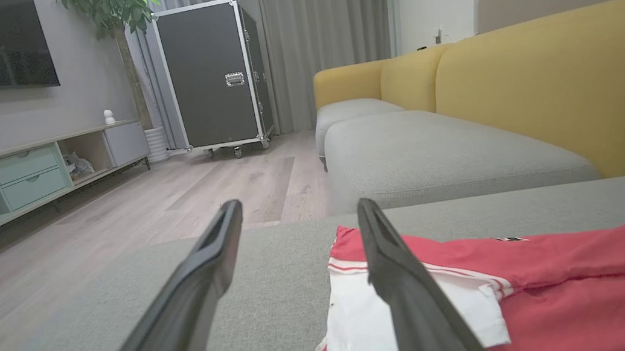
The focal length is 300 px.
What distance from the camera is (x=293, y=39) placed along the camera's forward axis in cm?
340.8

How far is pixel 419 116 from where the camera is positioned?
4.253 feet

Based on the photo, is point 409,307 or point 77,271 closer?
point 409,307

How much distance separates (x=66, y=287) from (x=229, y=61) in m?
1.97

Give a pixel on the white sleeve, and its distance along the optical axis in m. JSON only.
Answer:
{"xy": [371, 329], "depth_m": 0.215}

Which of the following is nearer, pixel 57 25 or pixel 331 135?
pixel 331 135

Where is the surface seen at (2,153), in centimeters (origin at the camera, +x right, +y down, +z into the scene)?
(-160.8, -11.8, 140.1)

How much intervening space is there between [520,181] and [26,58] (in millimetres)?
2783

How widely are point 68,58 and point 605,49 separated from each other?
320.7 cm

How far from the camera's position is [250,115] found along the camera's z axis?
2.56 meters

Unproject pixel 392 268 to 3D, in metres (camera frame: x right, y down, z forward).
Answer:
(0.020, 0.024, 0.076)

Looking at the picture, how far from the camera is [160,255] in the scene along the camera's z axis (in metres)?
0.44

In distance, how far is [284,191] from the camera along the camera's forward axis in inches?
66.41

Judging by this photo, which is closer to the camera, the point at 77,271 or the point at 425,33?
the point at 77,271

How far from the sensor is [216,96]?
8.220ft

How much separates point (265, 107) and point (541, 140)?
95.26 inches

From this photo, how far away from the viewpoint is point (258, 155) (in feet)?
8.75

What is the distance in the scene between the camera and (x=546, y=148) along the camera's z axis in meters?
0.74
